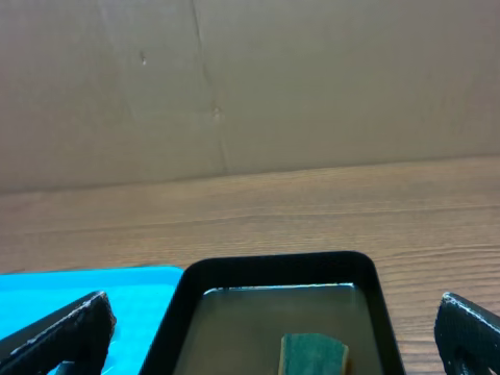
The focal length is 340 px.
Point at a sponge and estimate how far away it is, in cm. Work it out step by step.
Location: (314, 352)
Edge pixels: (281, 354), (347, 354)
Size in pixels = 347 - 281 = 66 px
True size ~ 4.8 cm
Depth = focal length * true size / size in pixels = 340 * 4.8 / 66 = 24.7 cm
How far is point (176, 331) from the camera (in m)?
0.298
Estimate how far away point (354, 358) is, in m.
0.270
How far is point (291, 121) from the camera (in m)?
0.598
